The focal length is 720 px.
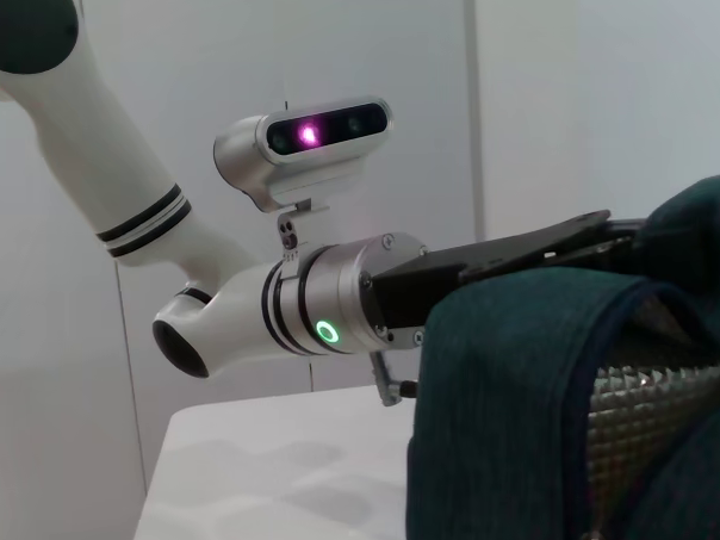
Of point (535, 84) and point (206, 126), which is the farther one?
point (206, 126)

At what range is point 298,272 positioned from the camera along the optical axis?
0.386 meters

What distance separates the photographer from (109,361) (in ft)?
4.734

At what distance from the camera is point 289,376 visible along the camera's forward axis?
1474mm

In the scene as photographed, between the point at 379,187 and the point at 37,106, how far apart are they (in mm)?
1053

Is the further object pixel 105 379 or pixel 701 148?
pixel 105 379

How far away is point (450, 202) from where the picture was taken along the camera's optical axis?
143.4 cm

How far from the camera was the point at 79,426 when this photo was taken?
1.458 m

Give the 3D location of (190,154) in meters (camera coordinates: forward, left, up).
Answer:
(1.378, 0.323, 0.220)

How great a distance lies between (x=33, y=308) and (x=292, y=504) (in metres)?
1.083

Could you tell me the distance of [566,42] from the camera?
1015mm

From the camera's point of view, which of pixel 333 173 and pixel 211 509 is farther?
pixel 211 509

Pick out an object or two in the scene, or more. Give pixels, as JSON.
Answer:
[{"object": "bag", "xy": [519, 391]}]

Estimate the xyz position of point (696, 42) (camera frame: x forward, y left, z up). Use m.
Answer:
(0.746, -0.344, 0.233)

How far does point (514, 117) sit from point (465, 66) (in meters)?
0.226

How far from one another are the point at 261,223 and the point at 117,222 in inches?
38.78

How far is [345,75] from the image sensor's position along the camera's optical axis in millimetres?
1381

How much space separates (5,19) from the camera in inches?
14.21
